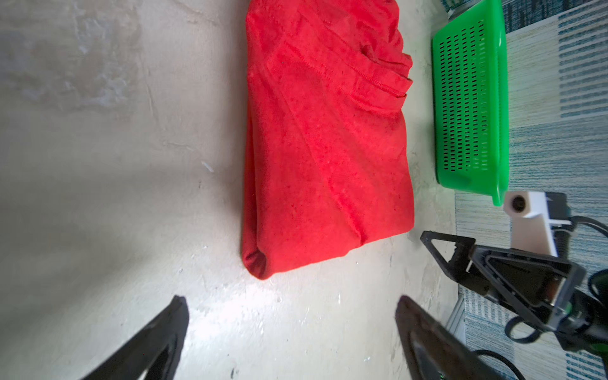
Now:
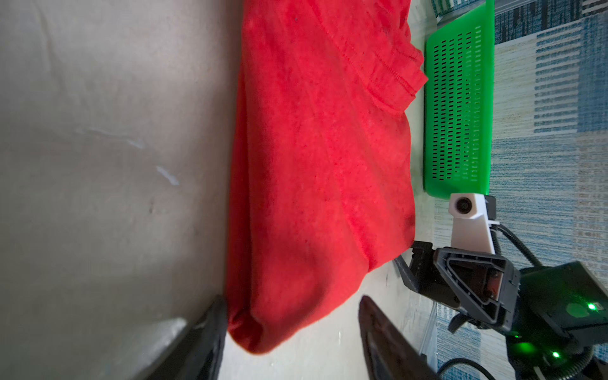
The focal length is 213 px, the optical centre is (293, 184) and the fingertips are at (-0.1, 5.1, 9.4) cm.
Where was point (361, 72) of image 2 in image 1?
[343, 85]
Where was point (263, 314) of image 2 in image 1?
[265, 252]
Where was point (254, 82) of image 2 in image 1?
[255, 109]
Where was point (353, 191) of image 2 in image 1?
[339, 177]
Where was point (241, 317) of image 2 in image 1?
[253, 255]
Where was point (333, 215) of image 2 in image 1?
[316, 193]
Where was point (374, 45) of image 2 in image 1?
[353, 64]
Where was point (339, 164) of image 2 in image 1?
[325, 157]
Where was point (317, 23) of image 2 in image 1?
[300, 60]
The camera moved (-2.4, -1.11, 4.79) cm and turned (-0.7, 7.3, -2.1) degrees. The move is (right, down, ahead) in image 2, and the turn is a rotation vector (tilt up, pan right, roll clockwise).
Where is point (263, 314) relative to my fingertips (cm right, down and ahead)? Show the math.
In image 1: (265, 252)
Lens distortion: small
Without the rotation = (265, 252) rotated by (0.7, -7.3, 2.1) degrees = (234, 249)
Shift in y = 249 - 314 = -65 px
Pixels from centre = 249 - 184 = 65 px
Depth = (focal length * move down - pixels from centre * move ahead) / shift = (213 * (-1.11) - 65 * 4.79) / (-65) = (-236.43 - 311.35) / (-65) = -547.78 / (-65) = 8.4 cm
Right of the camera ≈ -1.2 cm
Down from the camera ≈ 4.8 cm
Offset = (right, down, depth) - fingertips = (-1.2, 4.8, 8.4) - (-0.1, 5.1, 9.4) = (-1.1, -0.3, -1.0) cm
If I closed now, would that point be between the fingertips? yes
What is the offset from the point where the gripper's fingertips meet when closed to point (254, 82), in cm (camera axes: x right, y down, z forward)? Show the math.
In image 1: (255, 109)
Lens distortion: small
Without the rotation = (255, 109) rotated by (0.7, -7.3, 2.1) degrees = (229, 102)
Shift in x = 229 - 254 = -25 px
Pixels from centre = 229 - 293 = -64 px
Depth = (focal length * move right - pixels from centre * move ahead) / shift = (213 * (-2.4) - (-64) * 4.79) / (-25) = (-511.2 - (-306.56)) / (-25) = -204.64 / (-25) = 8.2 cm
Right of the camera ≈ -1.5 cm
Down from the camera ≈ -3.7 cm
Offset = (right, down, depth) - fingertips = (-1.5, -3.7, 8.2) - (-0.1, 5.1, 9.4) = (-1.4, -8.8, -1.2) cm
If I closed now, would that point be between the fingertips? no
